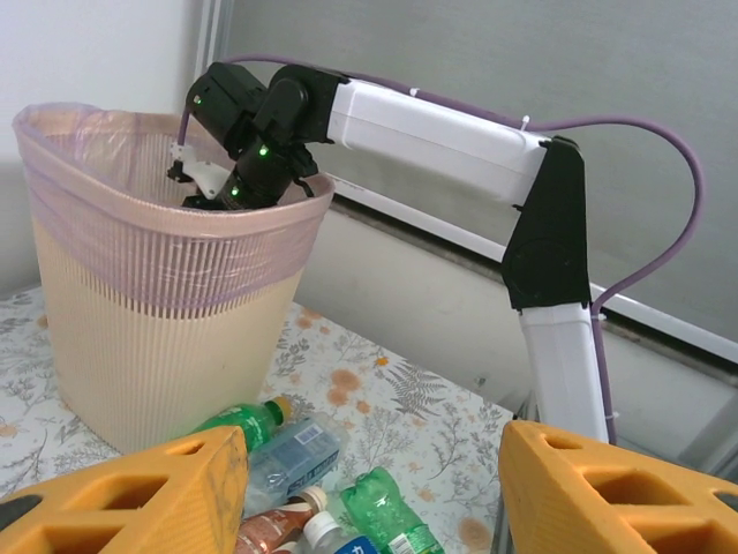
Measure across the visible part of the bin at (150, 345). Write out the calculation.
Actual size: about 25.1 cm
Edges: (35, 240), (280, 331)
Apparent size = sqrt((280 - 35)^2 + (331 - 240)^2) = 261 px
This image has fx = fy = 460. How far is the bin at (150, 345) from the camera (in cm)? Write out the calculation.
Depth = focal length * actual size / apparent size = 460 * 25.1 / 261 = 44.2 cm
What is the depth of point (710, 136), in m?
0.607
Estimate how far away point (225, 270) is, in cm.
38.5
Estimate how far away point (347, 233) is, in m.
0.893
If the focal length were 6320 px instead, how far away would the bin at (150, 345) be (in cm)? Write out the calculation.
Depth = focal length * actual size / apparent size = 6320 * 25.1 / 261 = 607.8 cm
